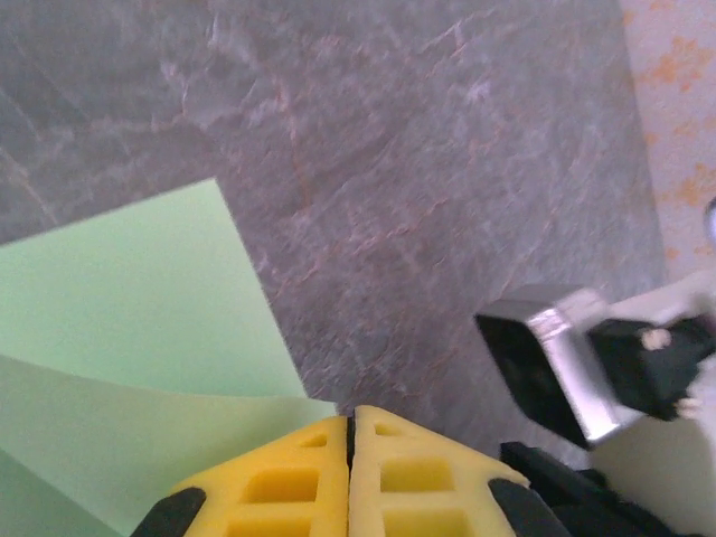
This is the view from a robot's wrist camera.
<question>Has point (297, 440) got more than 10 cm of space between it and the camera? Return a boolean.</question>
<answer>false</answer>
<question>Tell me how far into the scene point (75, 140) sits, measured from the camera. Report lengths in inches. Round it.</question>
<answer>4 in</answer>
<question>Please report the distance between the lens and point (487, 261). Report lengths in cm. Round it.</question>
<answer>21 cm</answer>
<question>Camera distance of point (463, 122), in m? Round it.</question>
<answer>0.21 m</answer>
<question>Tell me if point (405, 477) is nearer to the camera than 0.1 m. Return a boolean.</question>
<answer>true</answer>
